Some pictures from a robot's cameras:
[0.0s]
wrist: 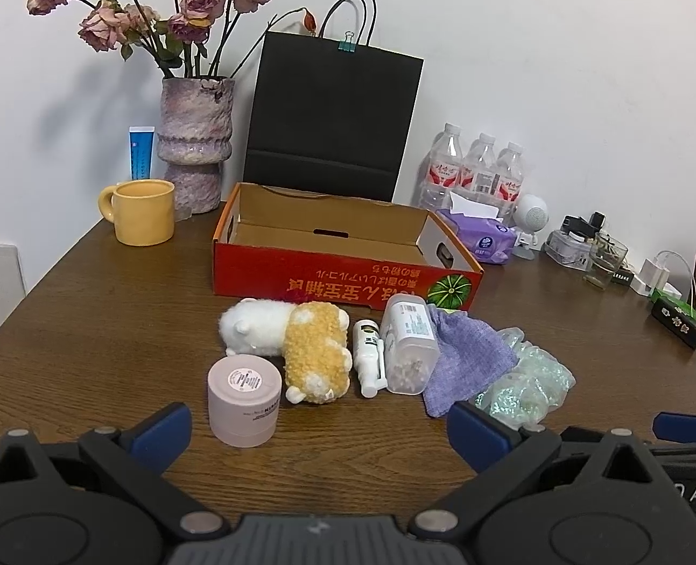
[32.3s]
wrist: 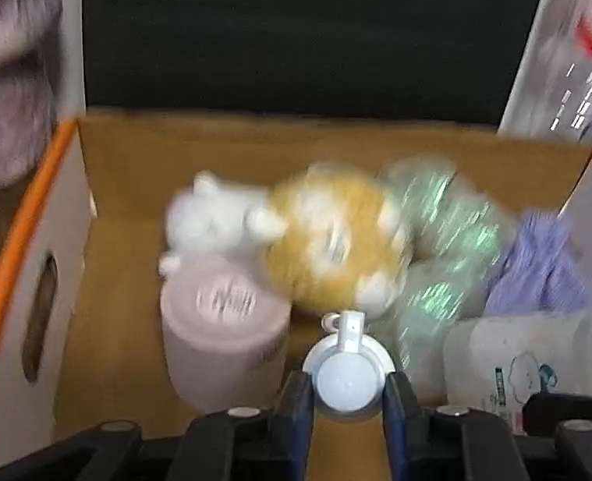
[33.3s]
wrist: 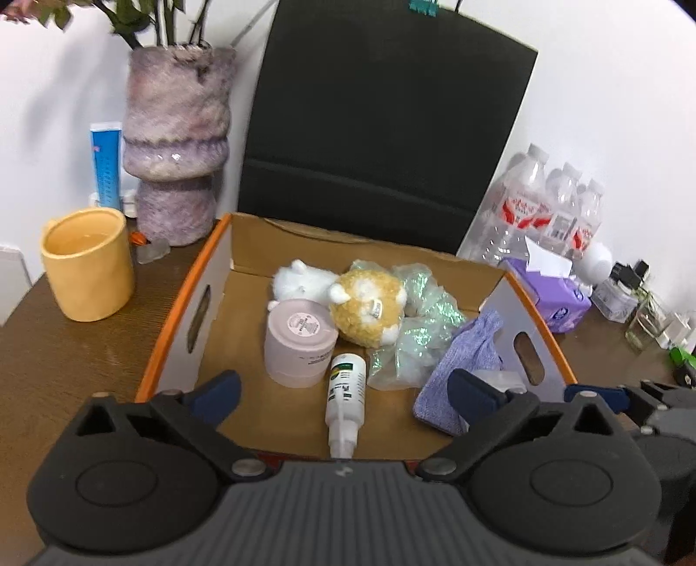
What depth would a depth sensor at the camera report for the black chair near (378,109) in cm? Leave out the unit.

26.6

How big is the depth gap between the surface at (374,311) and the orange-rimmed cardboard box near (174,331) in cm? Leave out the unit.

3.0

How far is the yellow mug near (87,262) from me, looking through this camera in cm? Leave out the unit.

21.1

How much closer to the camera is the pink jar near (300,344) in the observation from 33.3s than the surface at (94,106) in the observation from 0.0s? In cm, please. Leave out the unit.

40.3

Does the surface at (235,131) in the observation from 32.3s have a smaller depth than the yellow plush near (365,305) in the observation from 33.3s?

nope

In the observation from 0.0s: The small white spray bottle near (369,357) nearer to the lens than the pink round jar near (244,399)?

nope

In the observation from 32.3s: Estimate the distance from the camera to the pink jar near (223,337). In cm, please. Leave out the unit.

22.7

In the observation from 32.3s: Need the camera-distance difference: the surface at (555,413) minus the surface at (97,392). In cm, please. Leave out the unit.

-9.1

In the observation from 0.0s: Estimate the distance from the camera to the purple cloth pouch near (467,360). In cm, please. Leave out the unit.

38.0

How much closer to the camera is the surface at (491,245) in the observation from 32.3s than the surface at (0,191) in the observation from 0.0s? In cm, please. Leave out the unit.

37.3

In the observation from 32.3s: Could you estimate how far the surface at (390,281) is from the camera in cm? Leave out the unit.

22.6

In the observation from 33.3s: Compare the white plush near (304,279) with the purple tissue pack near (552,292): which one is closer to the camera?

white plush

